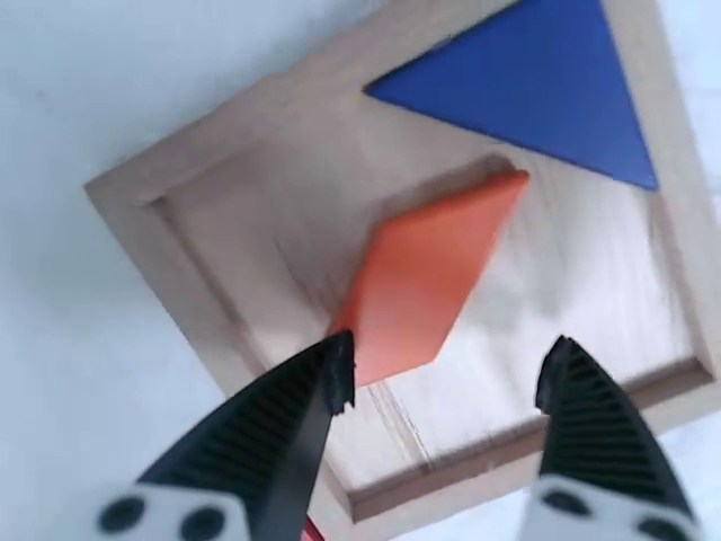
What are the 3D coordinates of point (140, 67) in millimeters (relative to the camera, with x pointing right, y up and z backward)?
(-45, 40, -100)

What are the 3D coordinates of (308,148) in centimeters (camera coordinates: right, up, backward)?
(-1.3, 2.6, -10.6)

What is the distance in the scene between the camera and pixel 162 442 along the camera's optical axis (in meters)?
0.13

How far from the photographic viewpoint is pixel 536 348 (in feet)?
0.41

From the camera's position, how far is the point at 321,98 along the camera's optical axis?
0.10 m

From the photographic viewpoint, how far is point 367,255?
0.378 feet

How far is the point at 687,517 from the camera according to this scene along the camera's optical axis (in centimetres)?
7.5

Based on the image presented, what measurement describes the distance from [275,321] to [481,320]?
5.0 cm

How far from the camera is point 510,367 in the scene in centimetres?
12.7

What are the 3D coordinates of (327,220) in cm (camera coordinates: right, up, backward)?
(-1.0, 1.1, -11.3)

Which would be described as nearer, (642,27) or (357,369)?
(642,27)

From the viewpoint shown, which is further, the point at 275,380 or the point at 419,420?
the point at 419,420

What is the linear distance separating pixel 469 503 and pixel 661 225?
0.09 meters

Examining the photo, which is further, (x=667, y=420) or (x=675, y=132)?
(x=667, y=420)

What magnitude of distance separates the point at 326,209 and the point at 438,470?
0.08 m

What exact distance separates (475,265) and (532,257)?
13mm

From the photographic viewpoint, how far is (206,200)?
10.9cm

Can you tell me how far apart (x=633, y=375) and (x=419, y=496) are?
0.06 meters

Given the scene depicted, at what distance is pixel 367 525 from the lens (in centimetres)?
14.0

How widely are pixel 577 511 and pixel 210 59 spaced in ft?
0.33

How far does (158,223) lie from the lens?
0.364 ft
